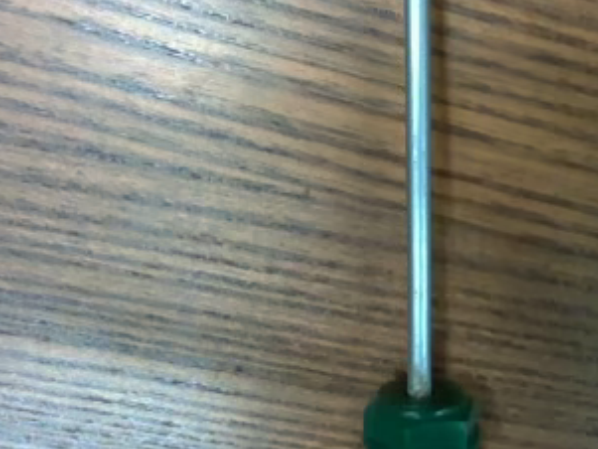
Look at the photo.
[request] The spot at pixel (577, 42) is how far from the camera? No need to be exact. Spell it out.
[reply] seventy-eight millimetres
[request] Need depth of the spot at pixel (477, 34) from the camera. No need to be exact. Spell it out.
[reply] eighty millimetres
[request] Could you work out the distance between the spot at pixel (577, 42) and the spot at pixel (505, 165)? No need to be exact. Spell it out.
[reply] eighteen millimetres
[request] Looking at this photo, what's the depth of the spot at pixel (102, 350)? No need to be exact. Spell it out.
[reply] ninety-eight millimetres
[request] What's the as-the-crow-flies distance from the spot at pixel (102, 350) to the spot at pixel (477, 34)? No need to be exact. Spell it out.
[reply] sixty-eight millimetres
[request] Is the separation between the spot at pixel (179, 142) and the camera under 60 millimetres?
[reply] no
